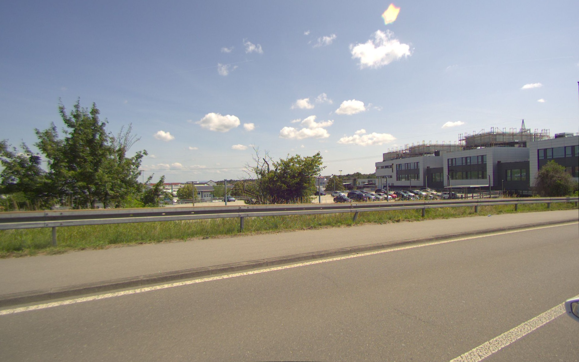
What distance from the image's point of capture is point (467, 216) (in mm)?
12532

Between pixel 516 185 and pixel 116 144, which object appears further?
pixel 516 185

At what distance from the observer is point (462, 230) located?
8.75 m

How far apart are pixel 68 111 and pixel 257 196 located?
6.78m

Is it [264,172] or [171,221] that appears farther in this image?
[264,172]

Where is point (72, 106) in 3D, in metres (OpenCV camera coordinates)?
(-6.85, -2.32, 9.28)

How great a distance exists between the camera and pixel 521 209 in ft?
52.3

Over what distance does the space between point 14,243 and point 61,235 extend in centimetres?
77

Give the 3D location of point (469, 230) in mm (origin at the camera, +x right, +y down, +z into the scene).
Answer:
(5388, 1369, 8981)

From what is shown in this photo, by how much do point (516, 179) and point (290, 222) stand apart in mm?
90598

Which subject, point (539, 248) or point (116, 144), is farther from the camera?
point (116, 144)

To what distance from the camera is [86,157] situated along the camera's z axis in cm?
811

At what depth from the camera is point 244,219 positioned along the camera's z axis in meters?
8.64

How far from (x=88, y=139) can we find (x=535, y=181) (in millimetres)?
33510

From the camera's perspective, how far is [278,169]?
11390 millimetres

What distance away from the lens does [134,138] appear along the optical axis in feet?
32.8

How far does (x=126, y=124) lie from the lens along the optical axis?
374 inches

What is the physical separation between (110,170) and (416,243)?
8.52 metres

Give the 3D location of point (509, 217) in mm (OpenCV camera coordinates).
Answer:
(9018, 1347, 12303)

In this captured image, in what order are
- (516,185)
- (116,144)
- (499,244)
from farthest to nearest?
(516,185) → (116,144) → (499,244)

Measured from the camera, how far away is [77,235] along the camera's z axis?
6.71 metres

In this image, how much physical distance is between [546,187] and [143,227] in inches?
1297

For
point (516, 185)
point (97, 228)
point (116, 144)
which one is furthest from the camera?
point (516, 185)
